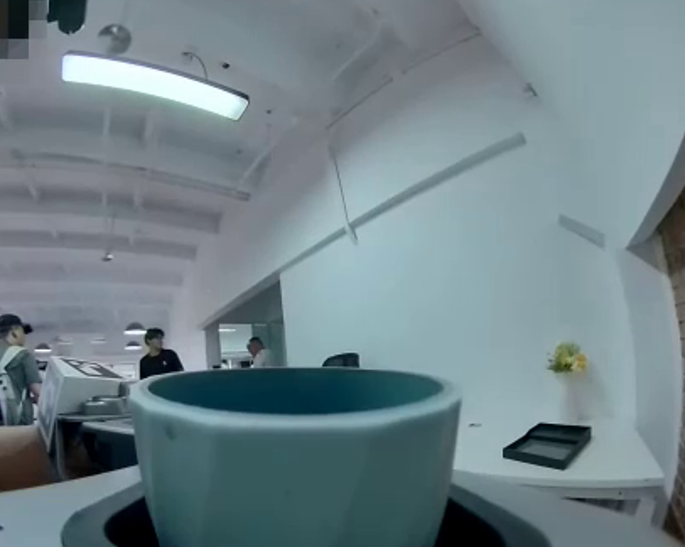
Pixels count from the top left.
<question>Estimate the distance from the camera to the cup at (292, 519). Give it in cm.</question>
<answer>4</answer>
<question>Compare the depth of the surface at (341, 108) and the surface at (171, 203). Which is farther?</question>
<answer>surface at (171, 203)</answer>
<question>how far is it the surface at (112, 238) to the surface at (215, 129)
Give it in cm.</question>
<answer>284</answer>
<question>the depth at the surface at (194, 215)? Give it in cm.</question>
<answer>361</answer>
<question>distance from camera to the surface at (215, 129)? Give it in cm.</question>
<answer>234</answer>
